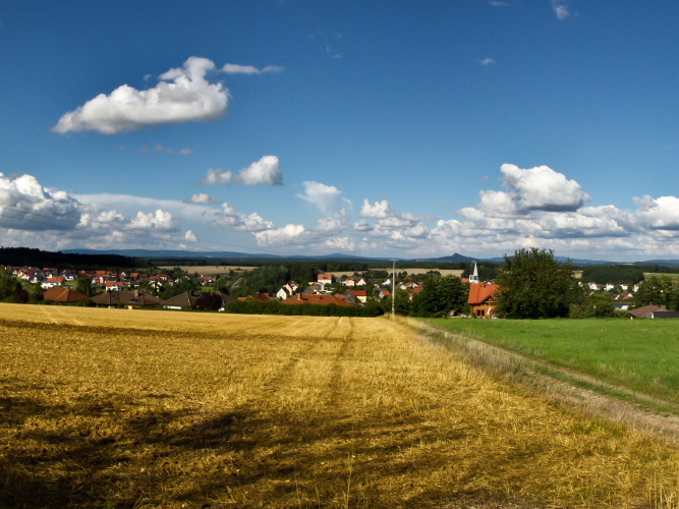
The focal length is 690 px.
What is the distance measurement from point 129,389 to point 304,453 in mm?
6219

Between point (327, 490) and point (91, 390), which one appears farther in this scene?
point (91, 390)

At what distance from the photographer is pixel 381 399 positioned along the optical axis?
14.8m

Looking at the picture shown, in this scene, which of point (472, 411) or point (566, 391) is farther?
point (566, 391)

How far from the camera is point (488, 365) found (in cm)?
2240

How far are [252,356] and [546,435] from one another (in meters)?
14.6

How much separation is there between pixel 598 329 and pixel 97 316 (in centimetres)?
3397

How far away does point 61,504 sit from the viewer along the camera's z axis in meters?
7.12

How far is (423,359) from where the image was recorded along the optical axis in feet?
81.3

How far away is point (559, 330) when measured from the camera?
4408cm

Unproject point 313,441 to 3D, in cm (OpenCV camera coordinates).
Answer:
(-41, 285, 1053)

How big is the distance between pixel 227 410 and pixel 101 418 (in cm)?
239

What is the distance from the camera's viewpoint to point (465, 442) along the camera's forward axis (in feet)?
35.8

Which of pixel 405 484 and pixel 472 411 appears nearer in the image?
pixel 405 484

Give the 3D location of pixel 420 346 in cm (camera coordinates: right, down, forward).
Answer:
(381, 434, 3263)

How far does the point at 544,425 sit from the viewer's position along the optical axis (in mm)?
12565

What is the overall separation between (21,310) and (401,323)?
32060 millimetres

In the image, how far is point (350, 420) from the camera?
12304mm

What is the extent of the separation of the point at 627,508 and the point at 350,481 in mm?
3070

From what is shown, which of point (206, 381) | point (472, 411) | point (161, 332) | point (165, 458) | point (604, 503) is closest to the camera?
point (604, 503)

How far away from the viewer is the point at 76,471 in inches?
327

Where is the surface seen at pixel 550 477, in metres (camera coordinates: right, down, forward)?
(2.68, 2.85, 8.90)

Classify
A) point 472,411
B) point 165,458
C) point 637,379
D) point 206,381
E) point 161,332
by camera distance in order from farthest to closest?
1. point 161,332
2. point 637,379
3. point 206,381
4. point 472,411
5. point 165,458
